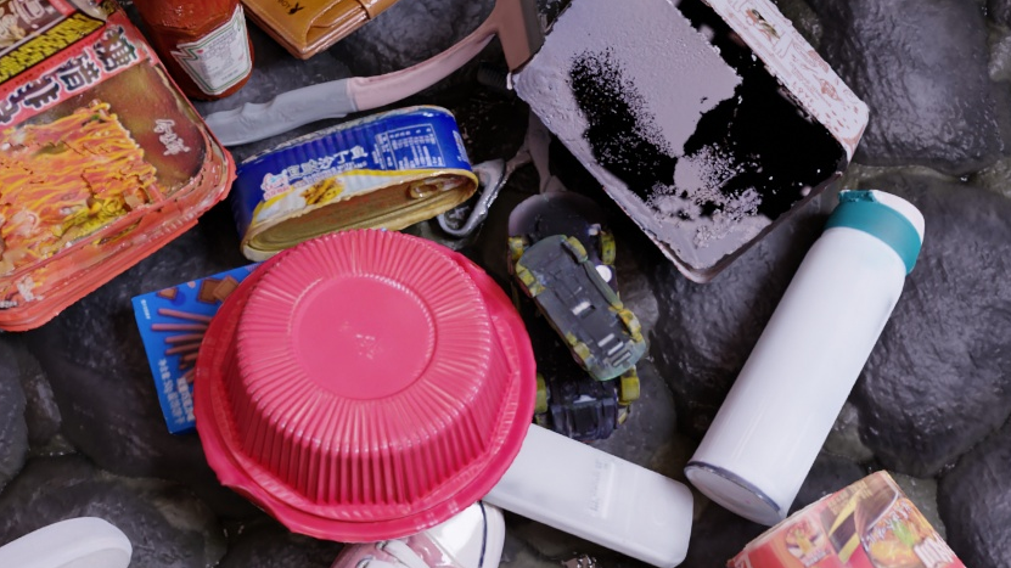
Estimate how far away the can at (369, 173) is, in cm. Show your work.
Edge pixels: (233, 212), (465, 148)
Physical size parallel to the image plane ~ 14.7 cm
Size in pixels = sqrt((465 - 233)**2 + (212 - 148)**2) = 241 px
Focal length ~ 1120 px
Distance from the camera = focal length * physical size / size in pixels = 1120 * 14.7 / 241 = 68.3 cm
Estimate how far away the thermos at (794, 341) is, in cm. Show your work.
Edge pixels: (901, 197), (726, 510)
Physical size parallel to the image plane ~ 22.5 cm
Size in pixels = sqrt((901 - 726)**2 + (510 - 197)**2) = 359 px
Distance from the camera = focal length * physical size / size in pixels = 1120 * 22.5 / 359 = 70.2 cm
